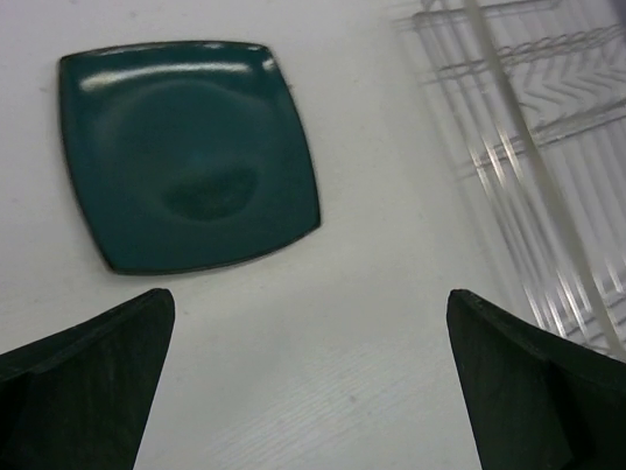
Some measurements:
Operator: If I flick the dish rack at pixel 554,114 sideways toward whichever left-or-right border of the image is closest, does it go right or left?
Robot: right
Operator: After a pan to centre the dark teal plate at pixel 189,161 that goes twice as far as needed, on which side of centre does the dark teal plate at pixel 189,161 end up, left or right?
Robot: right
